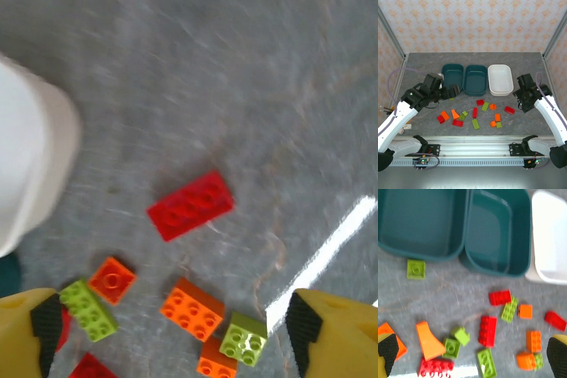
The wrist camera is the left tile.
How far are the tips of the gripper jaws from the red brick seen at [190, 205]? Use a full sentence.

Distance from the claw tips to the red brick seen at [190, 205] is estimated at 15.0 centimeters.

